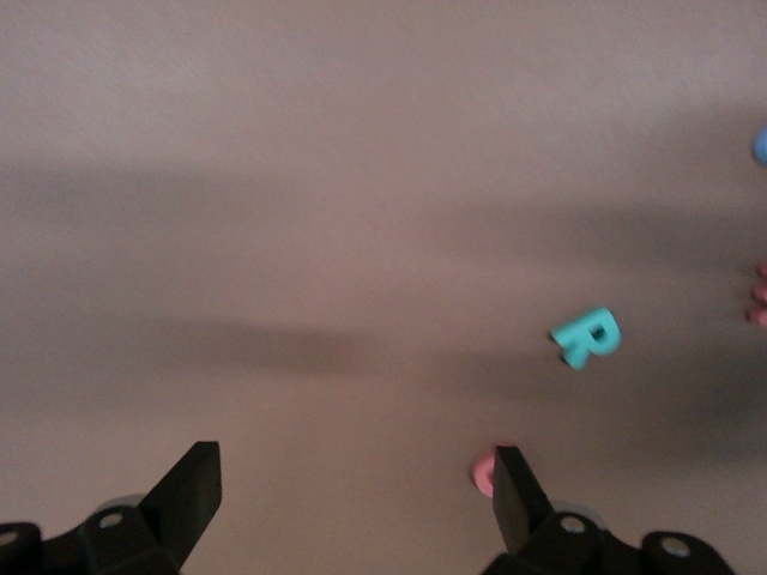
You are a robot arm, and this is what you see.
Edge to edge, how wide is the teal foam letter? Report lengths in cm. 3.4
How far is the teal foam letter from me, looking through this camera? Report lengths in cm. 27.7
